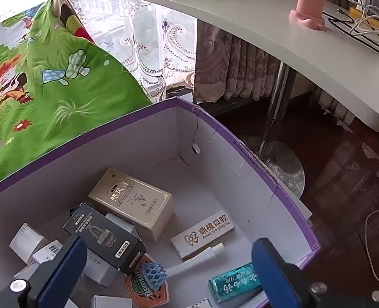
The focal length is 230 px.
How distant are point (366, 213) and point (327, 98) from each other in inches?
25.59

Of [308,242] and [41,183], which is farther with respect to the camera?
[41,183]

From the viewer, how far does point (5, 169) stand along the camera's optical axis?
0.740 feet

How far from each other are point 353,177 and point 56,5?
1415 mm

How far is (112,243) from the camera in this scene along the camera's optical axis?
20.8 centimetres

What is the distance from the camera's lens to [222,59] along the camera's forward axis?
94.2 cm

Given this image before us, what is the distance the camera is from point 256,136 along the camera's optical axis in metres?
1.115

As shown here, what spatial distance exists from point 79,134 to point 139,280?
189 millimetres

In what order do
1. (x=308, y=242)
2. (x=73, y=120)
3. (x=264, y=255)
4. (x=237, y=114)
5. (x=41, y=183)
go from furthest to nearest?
1. (x=237, y=114)
2. (x=73, y=120)
3. (x=41, y=183)
4. (x=308, y=242)
5. (x=264, y=255)

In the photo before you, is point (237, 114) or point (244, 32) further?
point (237, 114)

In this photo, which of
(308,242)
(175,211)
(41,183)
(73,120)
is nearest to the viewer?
(308,242)

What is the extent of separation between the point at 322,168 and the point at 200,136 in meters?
1.041

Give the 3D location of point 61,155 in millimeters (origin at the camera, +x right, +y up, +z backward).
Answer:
(-149, 0, -244)

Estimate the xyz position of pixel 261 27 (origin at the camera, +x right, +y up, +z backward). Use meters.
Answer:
(0.095, 0.162, -0.261)

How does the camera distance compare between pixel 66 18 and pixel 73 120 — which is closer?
pixel 73 120

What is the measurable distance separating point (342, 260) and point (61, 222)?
39.63 inches

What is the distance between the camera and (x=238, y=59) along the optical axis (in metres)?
0.955

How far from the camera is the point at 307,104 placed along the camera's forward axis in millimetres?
1363

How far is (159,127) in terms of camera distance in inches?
12.22

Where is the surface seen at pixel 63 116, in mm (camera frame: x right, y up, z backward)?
(-163, 53, -273)

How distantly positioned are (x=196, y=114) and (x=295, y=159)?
91.6cm

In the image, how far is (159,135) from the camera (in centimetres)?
32.1

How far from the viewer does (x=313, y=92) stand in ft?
4.111
